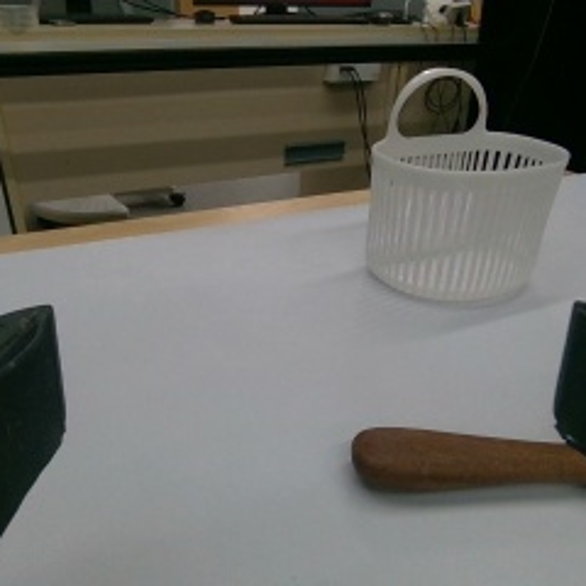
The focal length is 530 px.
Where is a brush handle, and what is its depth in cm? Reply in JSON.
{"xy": [426, 460], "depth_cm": 21.8}
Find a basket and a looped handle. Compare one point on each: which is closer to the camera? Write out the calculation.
Basket: at (465, 186), depth ≈ 32.2 cm
Looped handle: at (440, 72), depth ≈ 38.0 cm
Depths: 32.2 < 38.0
Closer: basket
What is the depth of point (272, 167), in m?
1.639
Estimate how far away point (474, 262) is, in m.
0.347
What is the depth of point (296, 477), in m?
0.231
